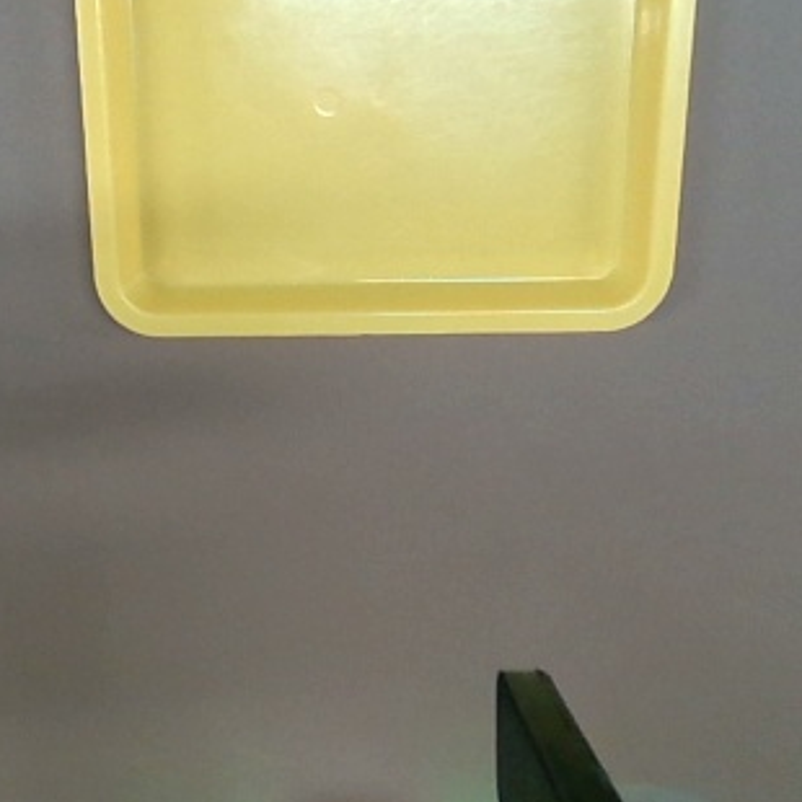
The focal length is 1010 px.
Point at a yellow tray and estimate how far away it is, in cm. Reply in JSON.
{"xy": [386, 71], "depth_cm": 57.2}
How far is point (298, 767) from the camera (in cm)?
69.5
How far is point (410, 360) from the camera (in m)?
0.61
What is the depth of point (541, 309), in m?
0.58
